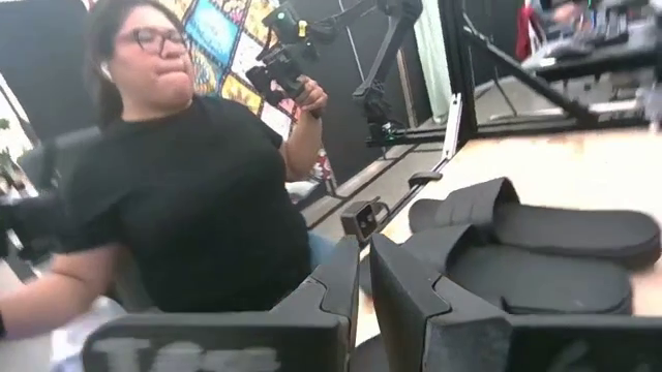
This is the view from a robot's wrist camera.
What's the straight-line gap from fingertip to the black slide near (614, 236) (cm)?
32.1 cm
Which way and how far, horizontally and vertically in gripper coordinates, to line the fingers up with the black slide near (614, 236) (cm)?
25.0 cm right / 9.4 cm down
